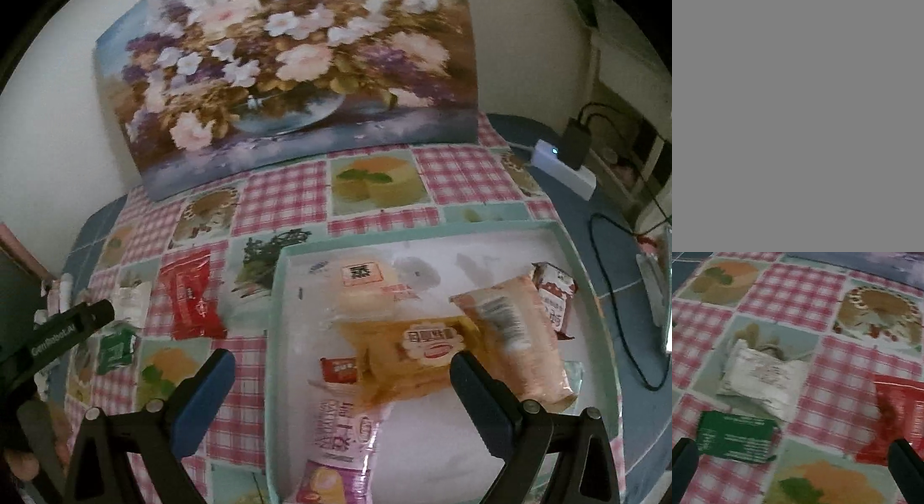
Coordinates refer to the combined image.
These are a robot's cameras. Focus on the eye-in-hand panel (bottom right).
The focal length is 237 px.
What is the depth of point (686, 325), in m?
0.304
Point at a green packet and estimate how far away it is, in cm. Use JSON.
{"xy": [736, 435], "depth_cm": 19.9}
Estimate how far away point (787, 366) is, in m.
0.242
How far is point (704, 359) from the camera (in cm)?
27.2
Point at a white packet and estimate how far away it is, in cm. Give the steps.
Location: (763, 376)
Opposite edges: (725, 367), (800, 393)
Span in the image = sqrt((800 - 725)^2 + (393 - 367)^2) = 79 px
Physical span: about 8.4 cm
Depth = focal length * physical span / span in the image = 237 * 8.4 / 79 = 25.2 cm
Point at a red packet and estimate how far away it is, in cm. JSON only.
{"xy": [906, 414], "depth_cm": 17.4}
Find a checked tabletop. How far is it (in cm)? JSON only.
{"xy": [800, 295], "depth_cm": 31.5}
